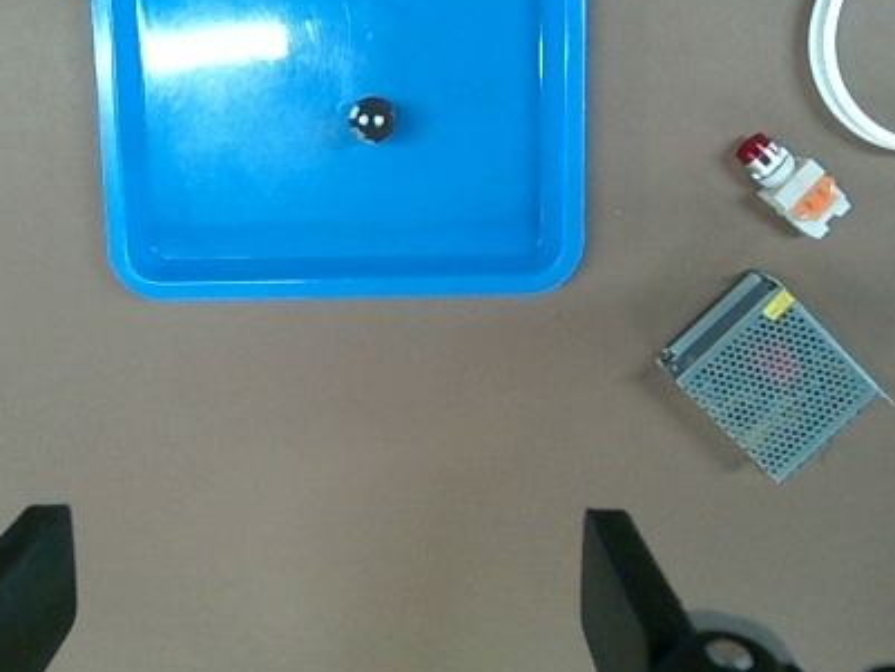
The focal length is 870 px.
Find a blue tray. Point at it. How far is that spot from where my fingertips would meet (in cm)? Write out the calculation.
Where the fingertips would meet: pixel (327, 557), depth ≈ 16.4 cm
Blue tray: pixel (244, 25), depth ≈ 61.3 cm
Forward = object depth - fingertip depth = 61.3 - 16.4 = 44.9 cm
Right of the fingertips ≈ -8.7 cm
Down from the fingertips ≈ -20.7 cm
Straight-line distance = √(forward² + right² + down²) = √(44.9² + (-8.7)² + (-20.7)²) = 50.2 cm
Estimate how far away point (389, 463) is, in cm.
66.0
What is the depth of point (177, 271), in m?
0.625
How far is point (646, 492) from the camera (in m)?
0.661
